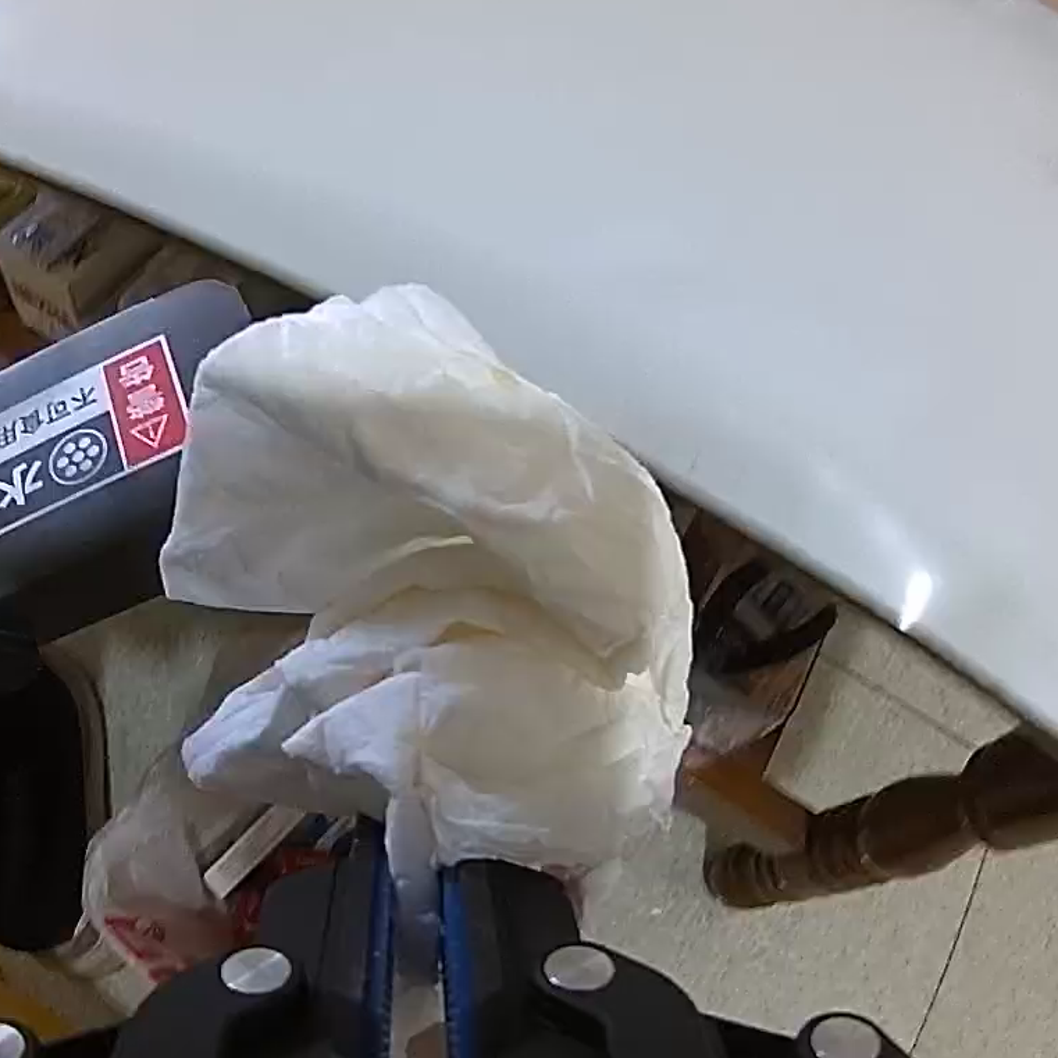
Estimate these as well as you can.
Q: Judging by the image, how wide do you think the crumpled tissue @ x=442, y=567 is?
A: 6.9 cm wide.
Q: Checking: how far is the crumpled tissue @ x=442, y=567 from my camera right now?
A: 10.1 cm from the camera.
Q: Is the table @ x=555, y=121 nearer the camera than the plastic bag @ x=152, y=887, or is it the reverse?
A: The table, by the look of it.
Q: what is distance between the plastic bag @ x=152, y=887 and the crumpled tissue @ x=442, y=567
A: It comes to 41.1 cm.
